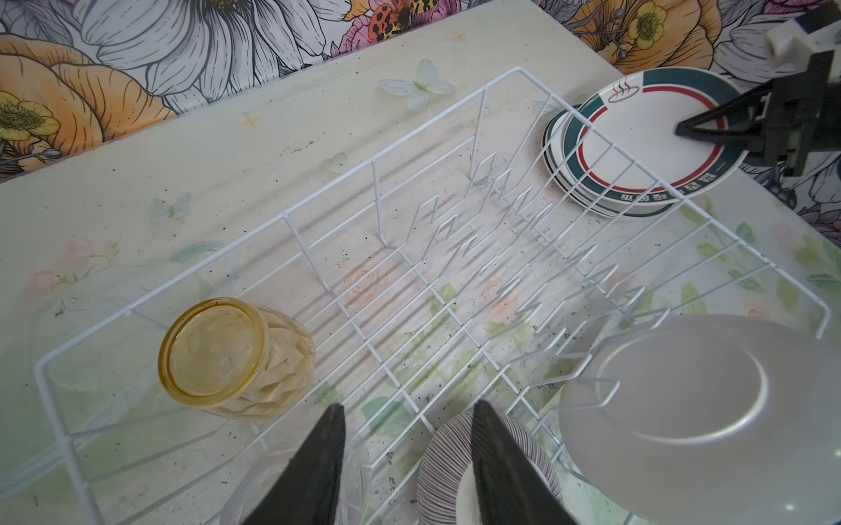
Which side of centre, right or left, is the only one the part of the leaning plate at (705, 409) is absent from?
Left
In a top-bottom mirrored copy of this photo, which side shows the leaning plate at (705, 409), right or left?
Right
